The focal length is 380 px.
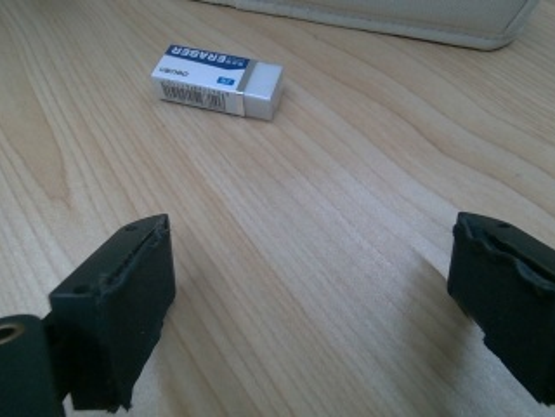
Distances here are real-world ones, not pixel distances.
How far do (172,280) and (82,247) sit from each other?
0.108ft

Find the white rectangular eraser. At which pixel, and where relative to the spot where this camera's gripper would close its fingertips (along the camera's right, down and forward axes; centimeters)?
[217,80], offset (-3.0, -4.9, 1.3)

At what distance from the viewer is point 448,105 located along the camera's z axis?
136 mm

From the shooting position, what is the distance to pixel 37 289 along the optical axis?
10.3cm

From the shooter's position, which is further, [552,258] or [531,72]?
[531,72]

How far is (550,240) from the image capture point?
0.360ft

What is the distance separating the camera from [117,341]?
0.201 feet

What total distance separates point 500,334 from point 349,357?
3.7cm

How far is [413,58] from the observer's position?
0.148 m

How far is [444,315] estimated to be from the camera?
0.100 metres

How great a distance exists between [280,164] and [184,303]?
2.06 inches

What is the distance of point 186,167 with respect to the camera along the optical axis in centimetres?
12.3

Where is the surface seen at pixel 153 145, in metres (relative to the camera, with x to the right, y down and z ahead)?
(-0.042, -0.021, 0.127)

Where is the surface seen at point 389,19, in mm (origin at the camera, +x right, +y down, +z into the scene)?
(44, -74, 147)

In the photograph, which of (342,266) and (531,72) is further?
(531,72)

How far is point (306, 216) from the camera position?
0.114 m

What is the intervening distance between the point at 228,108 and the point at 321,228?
5.4 centimetres

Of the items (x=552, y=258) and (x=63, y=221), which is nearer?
(x=552, y=258)
